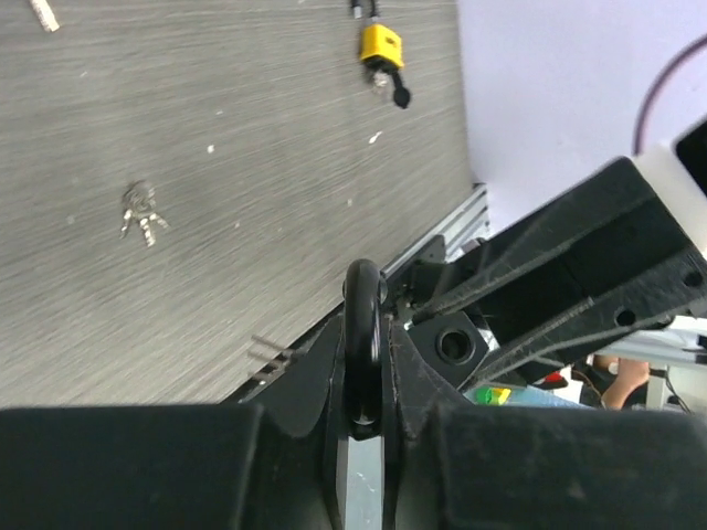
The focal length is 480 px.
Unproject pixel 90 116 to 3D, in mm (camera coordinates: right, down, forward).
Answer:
(-156, -88, 288)

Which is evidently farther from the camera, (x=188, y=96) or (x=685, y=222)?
(x=188, y=96)

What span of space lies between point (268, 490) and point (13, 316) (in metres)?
0.28

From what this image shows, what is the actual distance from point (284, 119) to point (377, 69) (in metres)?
0.15

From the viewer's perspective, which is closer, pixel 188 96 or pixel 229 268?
pixel 188 96

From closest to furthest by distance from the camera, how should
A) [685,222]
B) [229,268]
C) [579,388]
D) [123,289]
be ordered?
[685,222]
[123,289]
[229,268]
[579,388]

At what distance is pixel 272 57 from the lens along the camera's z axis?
0.41 m

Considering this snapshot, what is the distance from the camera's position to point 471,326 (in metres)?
0.18

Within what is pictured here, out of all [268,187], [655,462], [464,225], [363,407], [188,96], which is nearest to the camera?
[655,462]

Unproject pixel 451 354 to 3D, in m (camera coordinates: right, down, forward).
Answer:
(0.038, 0.035, 0.185)

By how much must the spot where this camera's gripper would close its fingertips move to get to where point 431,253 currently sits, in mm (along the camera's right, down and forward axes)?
(109, -35, 525)

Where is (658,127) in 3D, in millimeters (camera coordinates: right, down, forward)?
(444, -200, 672)

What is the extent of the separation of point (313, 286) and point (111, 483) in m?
0.45

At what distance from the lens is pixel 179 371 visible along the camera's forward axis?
1.162 ft

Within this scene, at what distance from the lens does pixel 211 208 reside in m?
0.37

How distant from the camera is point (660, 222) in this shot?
0.21 m

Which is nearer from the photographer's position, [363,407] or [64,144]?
[363,407]

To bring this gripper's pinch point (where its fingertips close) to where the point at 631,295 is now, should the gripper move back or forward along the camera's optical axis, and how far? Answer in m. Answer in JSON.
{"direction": "forward", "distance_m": 0.049}

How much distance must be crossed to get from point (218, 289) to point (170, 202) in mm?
78

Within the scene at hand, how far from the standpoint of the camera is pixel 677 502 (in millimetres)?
29

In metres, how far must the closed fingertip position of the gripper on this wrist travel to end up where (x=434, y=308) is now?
0.05

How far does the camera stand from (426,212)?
675 mm

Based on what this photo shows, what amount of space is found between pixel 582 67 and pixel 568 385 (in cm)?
85.5

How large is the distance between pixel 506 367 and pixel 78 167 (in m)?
0.26

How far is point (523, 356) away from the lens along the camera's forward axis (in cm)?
18.8

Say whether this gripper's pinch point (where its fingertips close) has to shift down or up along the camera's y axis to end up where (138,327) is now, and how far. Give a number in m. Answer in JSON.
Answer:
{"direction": "down", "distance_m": 0.023}

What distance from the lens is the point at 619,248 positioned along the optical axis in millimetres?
216
